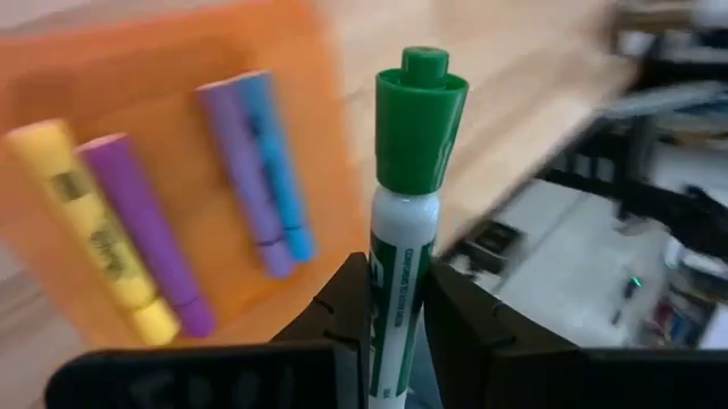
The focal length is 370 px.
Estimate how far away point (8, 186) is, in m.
0.151
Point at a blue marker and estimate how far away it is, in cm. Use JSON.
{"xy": [254, 84], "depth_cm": 18.2}
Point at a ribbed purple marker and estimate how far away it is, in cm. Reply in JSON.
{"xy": [107, 153], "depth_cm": 15.4}
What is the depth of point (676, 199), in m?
0.621
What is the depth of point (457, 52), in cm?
29.4
